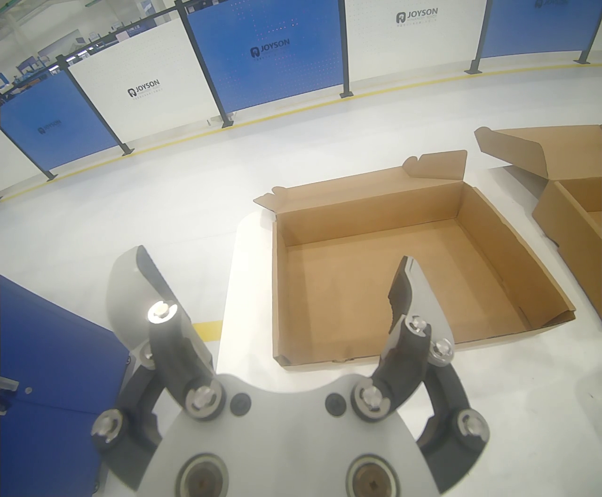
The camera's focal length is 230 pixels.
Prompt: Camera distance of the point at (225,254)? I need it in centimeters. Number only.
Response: 150.6

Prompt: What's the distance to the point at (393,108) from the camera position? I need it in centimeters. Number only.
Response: 228.5

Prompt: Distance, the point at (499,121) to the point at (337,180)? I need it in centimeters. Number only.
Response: 222.1

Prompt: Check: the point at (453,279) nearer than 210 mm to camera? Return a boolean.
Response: false

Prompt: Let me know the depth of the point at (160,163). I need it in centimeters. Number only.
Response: 266.0

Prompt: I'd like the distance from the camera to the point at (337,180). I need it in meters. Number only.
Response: 0.595

